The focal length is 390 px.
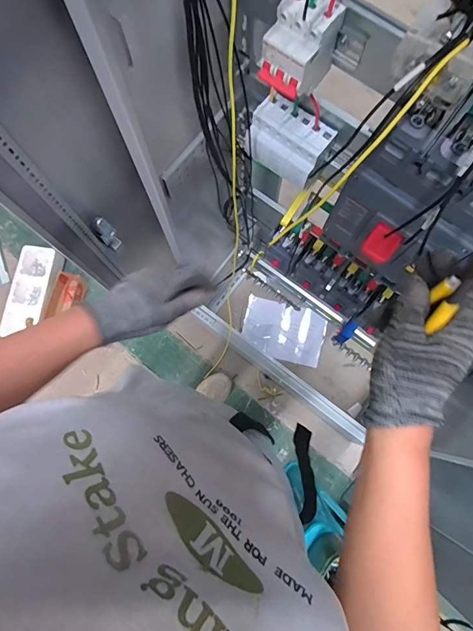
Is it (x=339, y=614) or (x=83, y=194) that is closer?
(x=339, y=614)

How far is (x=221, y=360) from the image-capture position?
4.466 ft

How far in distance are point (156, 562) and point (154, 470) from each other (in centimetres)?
4.7

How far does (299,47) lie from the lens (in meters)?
0.387

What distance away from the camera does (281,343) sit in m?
1.410

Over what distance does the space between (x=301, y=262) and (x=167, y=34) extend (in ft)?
1.580

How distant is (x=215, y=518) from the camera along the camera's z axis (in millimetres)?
224

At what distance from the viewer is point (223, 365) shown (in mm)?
1367

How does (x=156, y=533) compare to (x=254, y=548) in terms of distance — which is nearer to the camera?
(x=156, y=533)

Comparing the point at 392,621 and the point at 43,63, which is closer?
the point at 392,621

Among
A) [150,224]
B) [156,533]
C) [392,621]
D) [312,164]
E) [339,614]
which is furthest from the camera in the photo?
[150,224]

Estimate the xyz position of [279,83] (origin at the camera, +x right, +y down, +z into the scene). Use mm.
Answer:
(47, -253, 420)

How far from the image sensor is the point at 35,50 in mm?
373

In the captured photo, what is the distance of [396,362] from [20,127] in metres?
0.469

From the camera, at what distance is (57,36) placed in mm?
381

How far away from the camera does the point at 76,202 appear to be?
24.84 inches

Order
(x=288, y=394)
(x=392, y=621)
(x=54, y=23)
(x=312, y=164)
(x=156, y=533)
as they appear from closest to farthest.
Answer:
1. (x=156, y=533)
2. (x=392, y=621)
3. (x=54, y=23)
4. (x=312, y=164)
5. (x=288, y=394)

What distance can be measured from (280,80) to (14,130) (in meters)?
0.304

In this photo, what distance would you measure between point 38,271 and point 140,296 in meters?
1.218

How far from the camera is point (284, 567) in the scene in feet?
0.733

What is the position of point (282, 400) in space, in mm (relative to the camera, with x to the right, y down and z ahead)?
(161, 299, 1350)

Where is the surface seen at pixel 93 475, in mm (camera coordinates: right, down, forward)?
(-74, 83, 202)

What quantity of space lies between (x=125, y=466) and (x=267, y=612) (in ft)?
0.336
